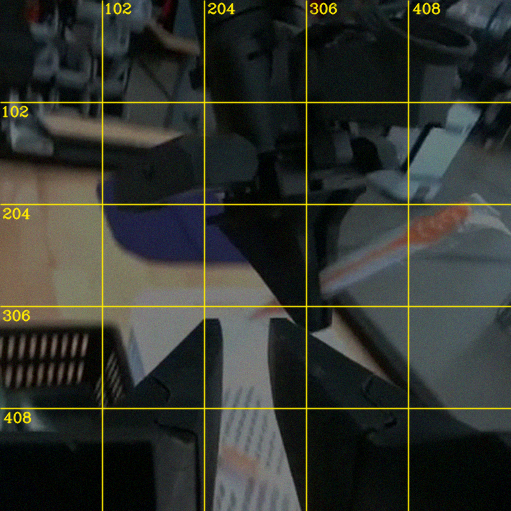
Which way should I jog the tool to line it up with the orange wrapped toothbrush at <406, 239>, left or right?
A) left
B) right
B
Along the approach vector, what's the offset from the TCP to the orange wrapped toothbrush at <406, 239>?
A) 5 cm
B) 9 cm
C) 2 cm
B
